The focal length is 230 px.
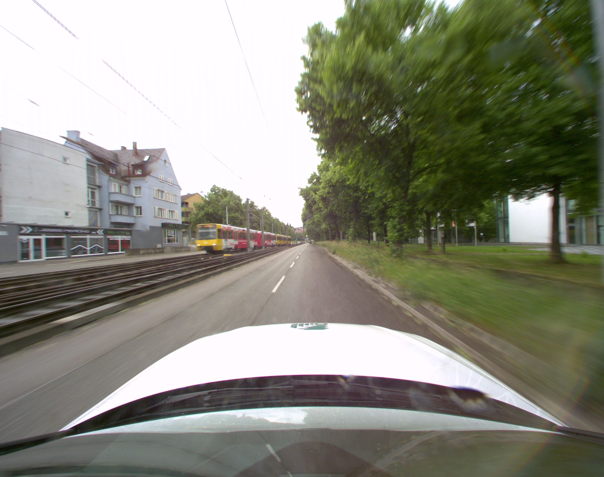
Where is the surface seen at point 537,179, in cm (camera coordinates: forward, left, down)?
(864, -885, -218)

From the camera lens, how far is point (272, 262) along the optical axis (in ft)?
50.5

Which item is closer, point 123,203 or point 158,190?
point 123,203

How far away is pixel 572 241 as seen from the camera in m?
30.3

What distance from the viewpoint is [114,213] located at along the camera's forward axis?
32649 millimetres

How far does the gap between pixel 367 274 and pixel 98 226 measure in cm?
3857

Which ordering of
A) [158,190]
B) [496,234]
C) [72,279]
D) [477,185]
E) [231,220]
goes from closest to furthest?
1. [72,279]
2. [477,185]
3. [158,190]
4. [496,234]
5. [231,220]

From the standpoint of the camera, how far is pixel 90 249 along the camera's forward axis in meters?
25.5

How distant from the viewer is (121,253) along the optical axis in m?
29.6

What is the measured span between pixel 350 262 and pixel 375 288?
616 centimetres

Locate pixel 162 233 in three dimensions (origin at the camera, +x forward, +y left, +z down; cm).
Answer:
(3789, 2409, -52)

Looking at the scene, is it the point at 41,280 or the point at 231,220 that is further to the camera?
the point at 231,220

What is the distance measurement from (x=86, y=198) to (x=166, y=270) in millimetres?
27748

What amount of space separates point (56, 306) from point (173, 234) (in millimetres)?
42552

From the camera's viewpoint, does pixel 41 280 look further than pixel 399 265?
Yes

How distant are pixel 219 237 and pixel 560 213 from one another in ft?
91.0

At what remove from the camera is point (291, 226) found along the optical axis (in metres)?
79.6

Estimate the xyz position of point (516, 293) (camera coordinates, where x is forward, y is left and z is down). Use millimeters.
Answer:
(3758, -3506, 917)

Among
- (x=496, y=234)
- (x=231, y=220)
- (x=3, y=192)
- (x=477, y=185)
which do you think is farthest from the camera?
(x=231, y=220)

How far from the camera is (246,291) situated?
6716mm

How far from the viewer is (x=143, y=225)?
3473 cm

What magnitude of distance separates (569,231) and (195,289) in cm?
4528

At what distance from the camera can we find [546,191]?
10026 mm
